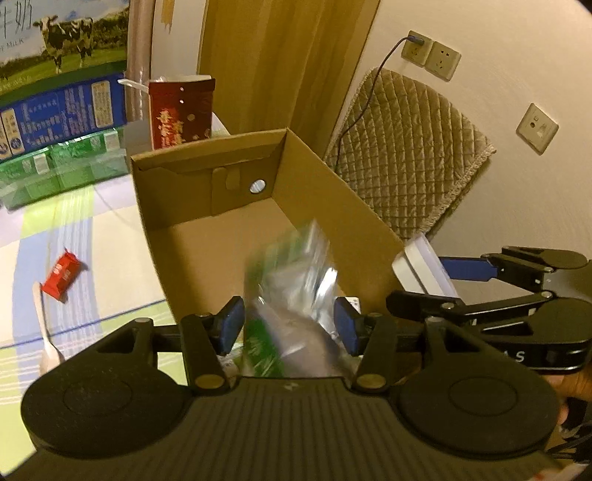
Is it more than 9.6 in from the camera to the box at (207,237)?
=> yep
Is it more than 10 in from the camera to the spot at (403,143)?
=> yep
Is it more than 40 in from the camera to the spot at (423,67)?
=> nope
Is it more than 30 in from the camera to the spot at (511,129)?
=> nope
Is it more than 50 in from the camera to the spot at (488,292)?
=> nope
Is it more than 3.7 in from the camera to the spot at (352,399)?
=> nope
